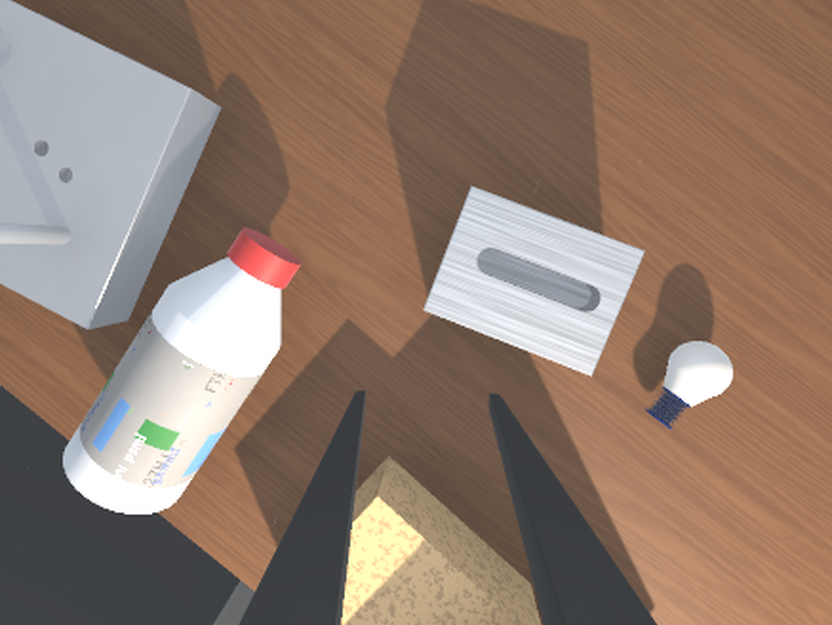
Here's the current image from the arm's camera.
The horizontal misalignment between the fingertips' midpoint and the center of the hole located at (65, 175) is 7 inches.
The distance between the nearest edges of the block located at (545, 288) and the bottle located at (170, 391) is 2 inches.
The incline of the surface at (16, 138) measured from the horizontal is 0 degrees.
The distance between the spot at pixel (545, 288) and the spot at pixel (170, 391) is 6 inches.
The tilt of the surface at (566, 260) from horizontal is 1 degree.
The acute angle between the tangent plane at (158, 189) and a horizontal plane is 89 degrees.
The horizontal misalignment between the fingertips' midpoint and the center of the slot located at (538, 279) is 2 inches.
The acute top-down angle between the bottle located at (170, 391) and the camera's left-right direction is 55 degrees.
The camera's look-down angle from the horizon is 82 degrees.
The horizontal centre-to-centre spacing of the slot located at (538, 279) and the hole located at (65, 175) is 9 inches.
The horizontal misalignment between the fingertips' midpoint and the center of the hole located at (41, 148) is 8 inches.
